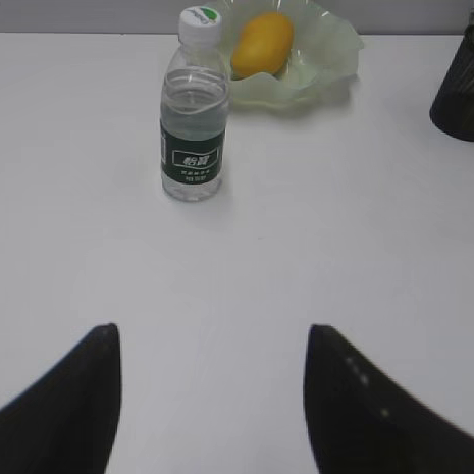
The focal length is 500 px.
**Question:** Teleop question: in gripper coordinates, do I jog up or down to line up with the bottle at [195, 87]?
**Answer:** Up

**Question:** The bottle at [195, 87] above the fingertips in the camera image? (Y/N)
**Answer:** Y

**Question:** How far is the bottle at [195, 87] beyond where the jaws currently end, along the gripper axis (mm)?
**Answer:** About 307 mm

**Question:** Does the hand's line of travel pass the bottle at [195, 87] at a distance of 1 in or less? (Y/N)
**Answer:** N

